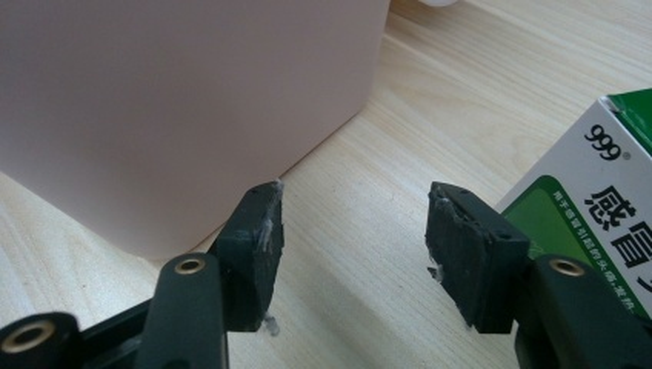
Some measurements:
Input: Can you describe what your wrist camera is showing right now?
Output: My two black gripper fingers are open above a light wood-grain surface. A large, plain, pale pinkish object fills the upper left, and on the right there is a white and green box printed with 999 and Chinese characters. A small part of something white also shows at the top edge.
Input: Depth of the pink wall at column 176, row 99 from the viewer?
Output: 89 millimetres.
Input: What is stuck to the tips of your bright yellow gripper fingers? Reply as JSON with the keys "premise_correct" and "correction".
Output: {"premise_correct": false, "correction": "The gripper fingers are black, not yellow; their tips look worn, with small greyish scraps on them."}
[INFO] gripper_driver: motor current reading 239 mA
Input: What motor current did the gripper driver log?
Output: 239 mA
